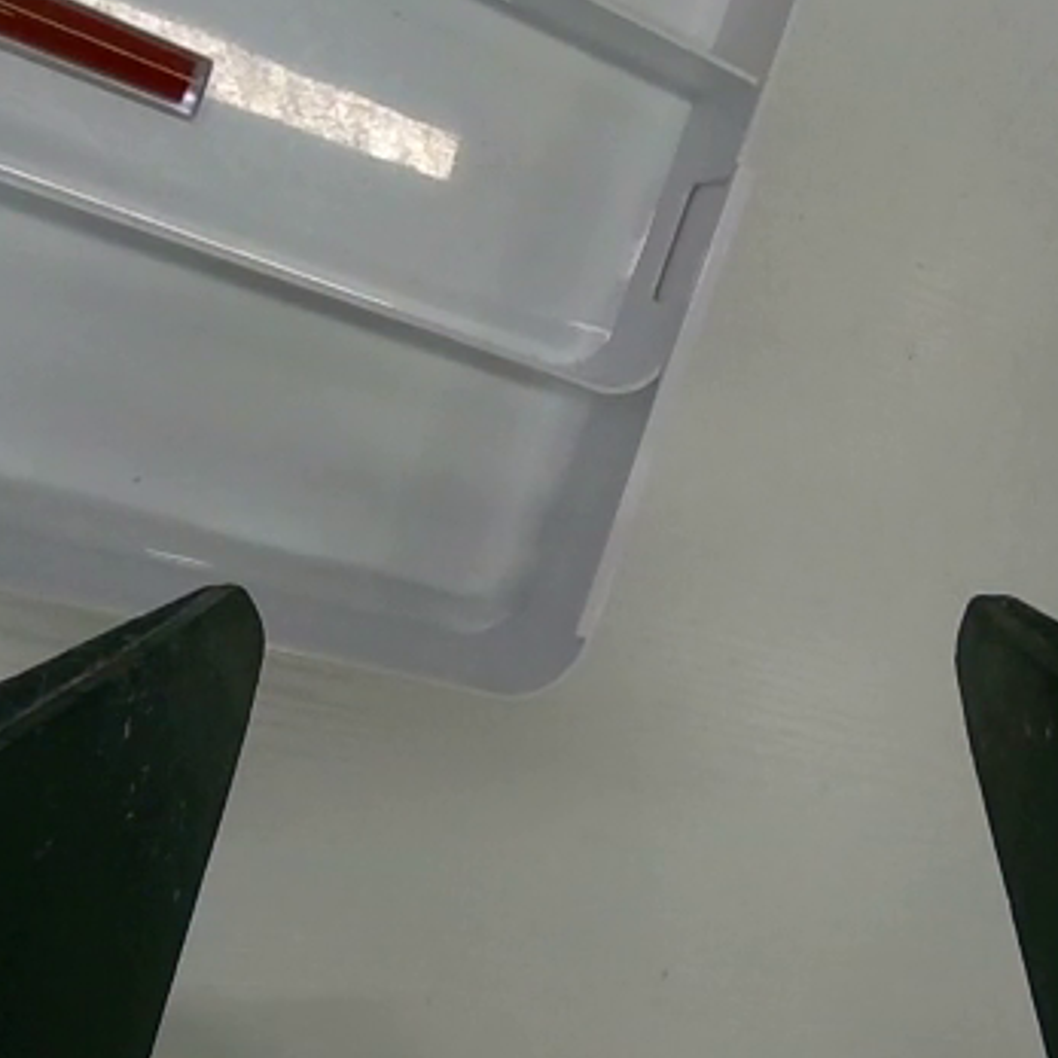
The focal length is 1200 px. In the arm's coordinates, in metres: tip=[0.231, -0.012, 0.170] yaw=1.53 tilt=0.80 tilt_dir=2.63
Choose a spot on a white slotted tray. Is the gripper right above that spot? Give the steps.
White slotted tray: at (32, 333)
Where the gripper would land: (361, 438)
Error right in the picture ~ -0.069 m
Error up in the picture ~ 0.027 m
Picture right, in the arm's axes = (cos(yaw), sin(yaw)) = (cos(1.53), sin(1.53)) = (0.041, 0.999)
Picture up, in the arm's axes = (-sin(yaw), cos(yaw)) = (-0.999, 0.041)
Move = error right * picture right + error up * picture up = -0.069 * (0.041, 0.999) + 0.027 * (-0.999, 0.041) = (-0.030, -0.068) m
Goal = tip + move = (0.231, -0.012) + (-0.030, -0.068) = (0.201, -0.080) m
Length of the move = sqrt((-0.030)**2 + (-0.068)**2) = 0.074 m
Lined up (within 0.02 m)? 0.074 >= 0.02, so no
